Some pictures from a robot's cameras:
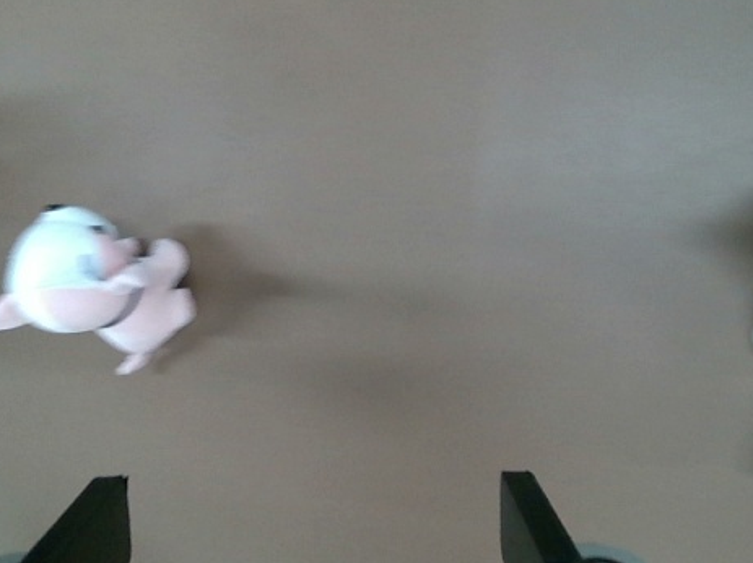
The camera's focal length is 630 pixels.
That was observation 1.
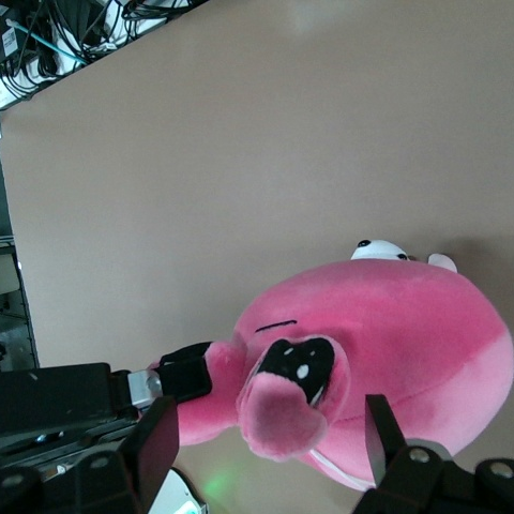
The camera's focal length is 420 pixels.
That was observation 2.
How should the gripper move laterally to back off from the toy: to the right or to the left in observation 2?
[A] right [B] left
[B]
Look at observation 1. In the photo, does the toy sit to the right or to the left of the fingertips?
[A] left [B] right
[A]
